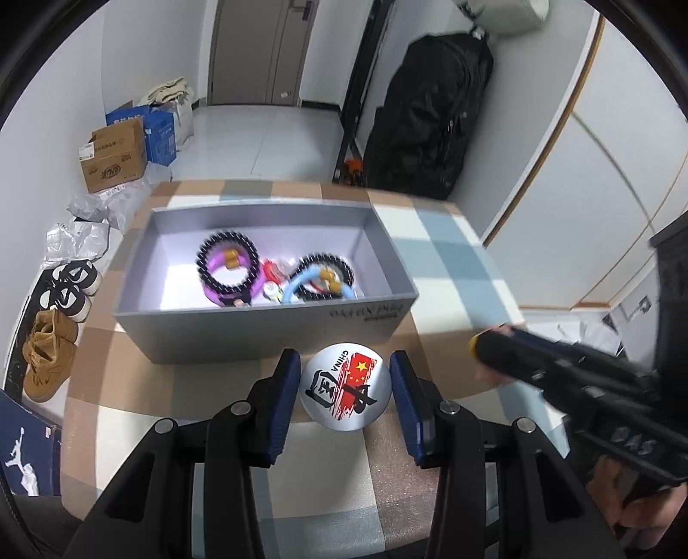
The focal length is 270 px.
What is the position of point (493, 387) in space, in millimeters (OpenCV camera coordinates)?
(131, 82, 194)

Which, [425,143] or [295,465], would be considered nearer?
[295,465]

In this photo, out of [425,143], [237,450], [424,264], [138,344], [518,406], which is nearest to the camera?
[237,450]

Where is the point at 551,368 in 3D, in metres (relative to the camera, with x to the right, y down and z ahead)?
(0.091, 0.033, 0.086)

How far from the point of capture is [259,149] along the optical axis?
1238mm

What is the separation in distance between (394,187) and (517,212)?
0.26m

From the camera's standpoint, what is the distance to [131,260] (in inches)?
4.96

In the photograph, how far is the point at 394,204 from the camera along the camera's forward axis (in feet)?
1.11

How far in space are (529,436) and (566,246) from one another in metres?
0.70

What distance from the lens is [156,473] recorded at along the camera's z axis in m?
0.04

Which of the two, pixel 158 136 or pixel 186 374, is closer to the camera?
pixel 186 374

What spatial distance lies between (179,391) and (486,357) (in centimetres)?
18.5

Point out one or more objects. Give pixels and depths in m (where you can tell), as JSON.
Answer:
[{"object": "purple ring", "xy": [223, 288]}, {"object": "tall black bag", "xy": [425, 116], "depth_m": 0.390}, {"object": "grey box", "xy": [258, 336], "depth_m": 0.148}, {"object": "round silver badge", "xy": [346, 387], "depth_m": 0.112}, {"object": "blue ring", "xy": [293, 285]}]

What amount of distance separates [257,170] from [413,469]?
4.131 ft

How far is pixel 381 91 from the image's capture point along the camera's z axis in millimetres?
938

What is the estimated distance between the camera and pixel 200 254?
0.18 m

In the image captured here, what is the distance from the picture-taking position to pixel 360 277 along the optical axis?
23.5cm

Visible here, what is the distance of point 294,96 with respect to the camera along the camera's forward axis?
5.989 feet
